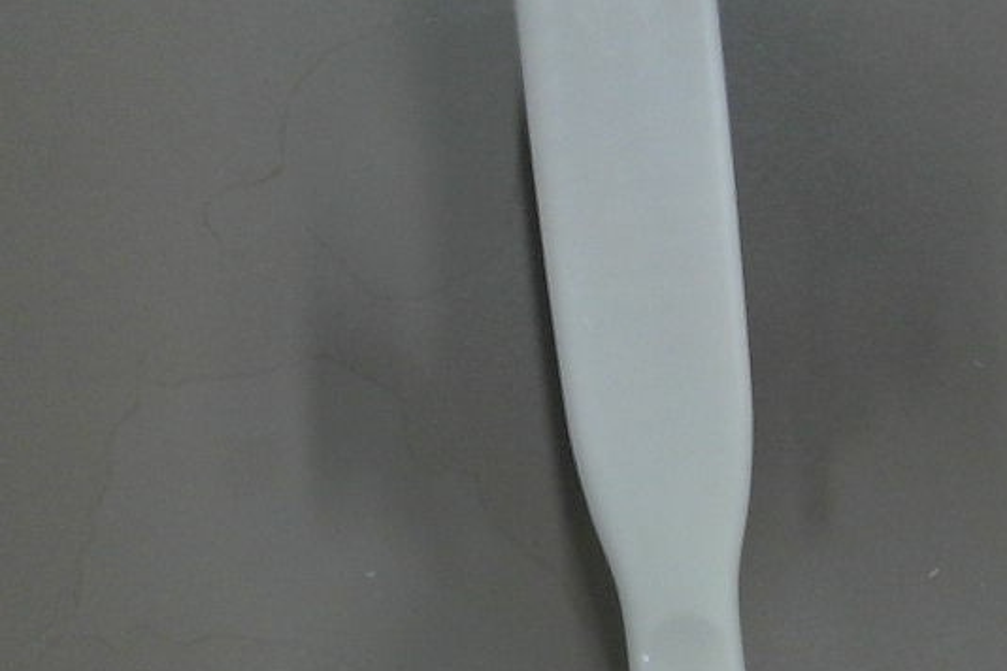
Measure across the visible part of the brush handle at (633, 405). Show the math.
Physical span ≈ 3.8 cm
Opposite edges: (567, 412), (751, 394)
Apparent span = √((751 - 567)² + (412 - 394)²) = 185 px
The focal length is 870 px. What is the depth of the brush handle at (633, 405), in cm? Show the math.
Distance = focal length · physical span / apparent span = 870 · 3.8 / 185 = 17.9 cm
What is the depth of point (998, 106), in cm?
22.1
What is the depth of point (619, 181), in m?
0.17
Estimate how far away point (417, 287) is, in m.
0.23
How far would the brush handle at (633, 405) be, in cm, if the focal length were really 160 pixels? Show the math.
Distance = focal length · physical span / apparent span = 160 · 3.8 / 185 = 3.3 cm
